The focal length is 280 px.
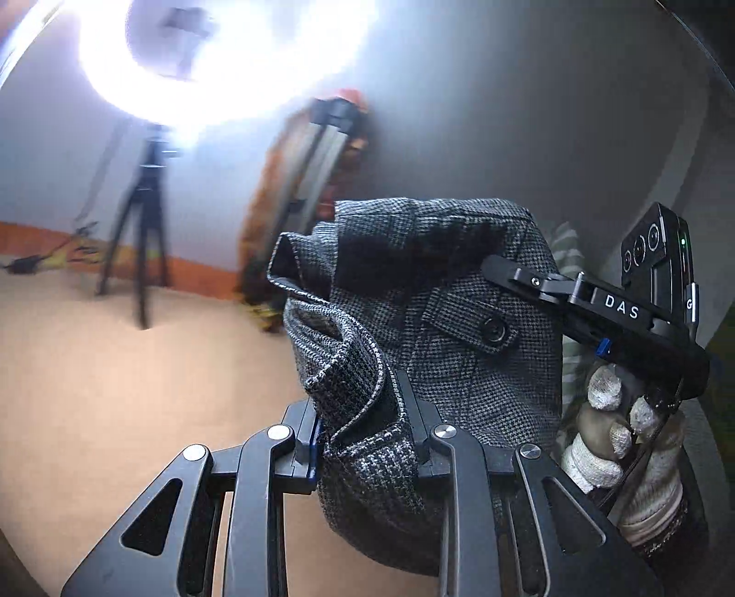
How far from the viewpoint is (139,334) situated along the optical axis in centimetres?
22.7

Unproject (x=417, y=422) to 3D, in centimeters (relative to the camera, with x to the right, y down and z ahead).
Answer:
(1.8, 3.8, 8.7)

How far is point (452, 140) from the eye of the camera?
346 millimetres

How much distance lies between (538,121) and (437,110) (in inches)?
8.54

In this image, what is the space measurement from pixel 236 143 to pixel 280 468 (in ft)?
1.09

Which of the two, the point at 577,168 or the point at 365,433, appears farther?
the point at 577,168

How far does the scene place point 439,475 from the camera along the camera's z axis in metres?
0.07

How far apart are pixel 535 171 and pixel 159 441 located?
2.187 ft

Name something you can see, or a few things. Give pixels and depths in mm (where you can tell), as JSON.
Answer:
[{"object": "tripod", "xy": [149, 203], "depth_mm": 185}, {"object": "grey houndstooth pants", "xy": [441, 331]}, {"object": "tan table", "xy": [115, 377]}, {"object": "white knit glove", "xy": [611, 432]}]

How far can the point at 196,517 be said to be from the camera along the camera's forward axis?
0.04 m

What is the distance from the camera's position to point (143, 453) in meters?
0.15

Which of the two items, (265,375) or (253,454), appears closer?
(253,454)

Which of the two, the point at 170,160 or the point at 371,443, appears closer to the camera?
the point at 371,443

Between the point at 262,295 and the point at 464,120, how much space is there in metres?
0.38

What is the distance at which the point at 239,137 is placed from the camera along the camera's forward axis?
0.854ft

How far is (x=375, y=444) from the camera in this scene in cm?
7.5

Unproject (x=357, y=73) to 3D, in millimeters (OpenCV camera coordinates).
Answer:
(-6, -281, 251)

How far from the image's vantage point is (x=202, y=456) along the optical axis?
6.5 centimetres
